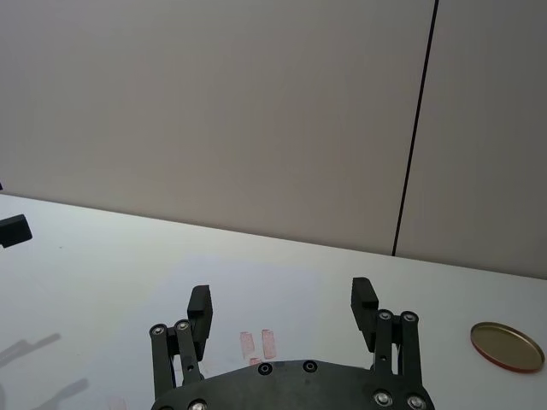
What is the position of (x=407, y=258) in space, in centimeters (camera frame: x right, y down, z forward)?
(20.1, 8.0, 50.3)

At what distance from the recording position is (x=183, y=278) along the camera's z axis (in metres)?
0.456

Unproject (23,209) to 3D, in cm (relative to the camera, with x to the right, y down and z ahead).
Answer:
(-48.2, 0.8, 64.4)

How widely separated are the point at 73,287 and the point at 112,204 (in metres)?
0.242

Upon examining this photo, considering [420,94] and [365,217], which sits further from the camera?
[365,217]

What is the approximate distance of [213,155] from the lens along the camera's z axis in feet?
1.785

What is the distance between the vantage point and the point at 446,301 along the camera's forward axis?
1.352 ft

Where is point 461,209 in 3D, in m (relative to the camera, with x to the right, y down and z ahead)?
(0.256, 0.006, 0.456)

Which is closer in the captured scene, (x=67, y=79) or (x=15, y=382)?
(x=15, y=382)

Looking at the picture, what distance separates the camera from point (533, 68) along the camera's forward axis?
376mm

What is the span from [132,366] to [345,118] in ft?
1.279

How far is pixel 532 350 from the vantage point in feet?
1.121

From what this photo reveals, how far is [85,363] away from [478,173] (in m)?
0.507

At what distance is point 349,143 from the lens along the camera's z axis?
470 millimetres

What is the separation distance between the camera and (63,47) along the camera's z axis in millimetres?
550

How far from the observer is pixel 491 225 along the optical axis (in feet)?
1.481

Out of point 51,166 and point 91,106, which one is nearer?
point 91,106

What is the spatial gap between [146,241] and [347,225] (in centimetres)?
32.0

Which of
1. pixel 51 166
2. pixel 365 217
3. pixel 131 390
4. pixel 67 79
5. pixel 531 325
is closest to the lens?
pixel 131 390

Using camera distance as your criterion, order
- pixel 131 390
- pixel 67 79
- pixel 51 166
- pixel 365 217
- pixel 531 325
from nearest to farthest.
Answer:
pixel 131 390 → pixel 531 325 → pixel 365 217 → pixel 67 79 → pixel 51 166

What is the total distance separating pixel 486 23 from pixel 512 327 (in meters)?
0.344

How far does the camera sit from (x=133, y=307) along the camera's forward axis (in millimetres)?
405

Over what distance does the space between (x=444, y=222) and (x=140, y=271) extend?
43.2 cm
